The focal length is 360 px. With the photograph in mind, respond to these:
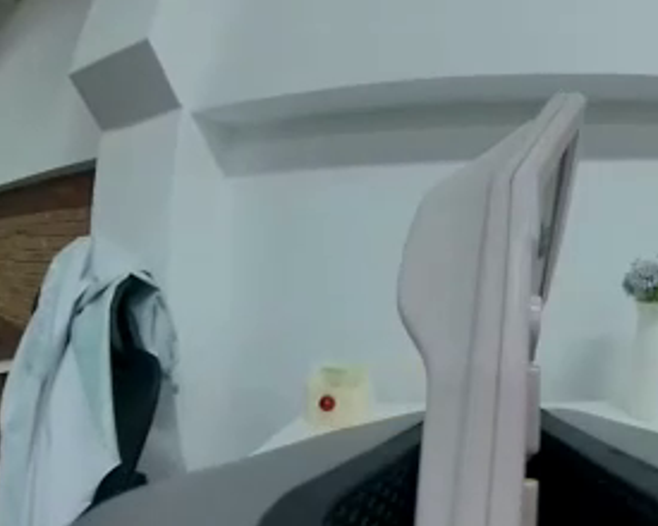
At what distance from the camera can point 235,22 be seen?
970mm

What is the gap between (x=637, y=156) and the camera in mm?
625

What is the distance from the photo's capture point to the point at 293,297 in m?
1.05

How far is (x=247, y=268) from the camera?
3.661 ft

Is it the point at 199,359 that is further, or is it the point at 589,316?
the point at 199,359

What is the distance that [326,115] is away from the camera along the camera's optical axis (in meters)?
1.00

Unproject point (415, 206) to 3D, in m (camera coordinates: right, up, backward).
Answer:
(0.210, 0.141, -0.890)

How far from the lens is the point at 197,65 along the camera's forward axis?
3.286 ft

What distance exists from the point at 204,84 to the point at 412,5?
0.61 meters

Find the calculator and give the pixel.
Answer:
(491, 328)

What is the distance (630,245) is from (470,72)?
56.6 centimetres

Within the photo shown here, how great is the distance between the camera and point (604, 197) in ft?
2.20

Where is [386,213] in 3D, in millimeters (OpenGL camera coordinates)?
(142, 125, -924)

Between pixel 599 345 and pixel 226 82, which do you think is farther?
pixel 226 82

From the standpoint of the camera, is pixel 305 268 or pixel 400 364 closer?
pixel 400 364

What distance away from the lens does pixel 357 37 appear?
0.80 metres

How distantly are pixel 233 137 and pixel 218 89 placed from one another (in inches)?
7.63

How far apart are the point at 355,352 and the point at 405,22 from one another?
83.5 centimetres
